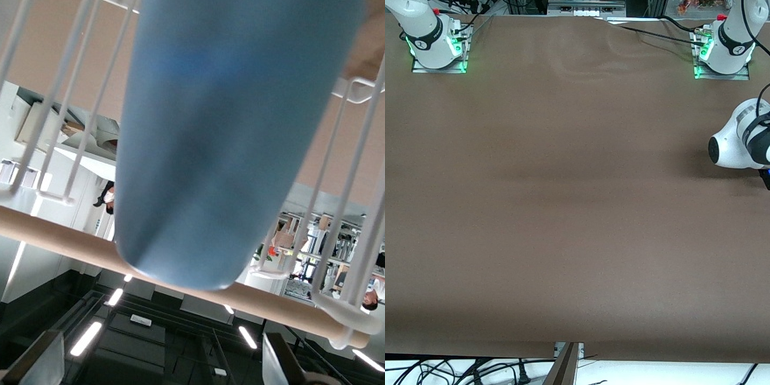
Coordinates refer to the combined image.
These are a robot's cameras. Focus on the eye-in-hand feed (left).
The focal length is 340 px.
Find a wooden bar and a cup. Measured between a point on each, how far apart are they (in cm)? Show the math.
Wooden bar: at (35, 226), depth ≈ 16.2 cm
Cup: at (227, 136), depth ≈ 11.2 cm
Gap in the image plane ≈ 9.2 cm
Depth gap = 16.2 − 11.2 = 5.0 cm
Distance = √(gap in the image plane² + depth gap²) = √(9.2² + 5.0²) = 10.5 cm
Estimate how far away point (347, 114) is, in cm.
29.5
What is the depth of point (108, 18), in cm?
27.2
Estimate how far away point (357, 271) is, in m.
0.150
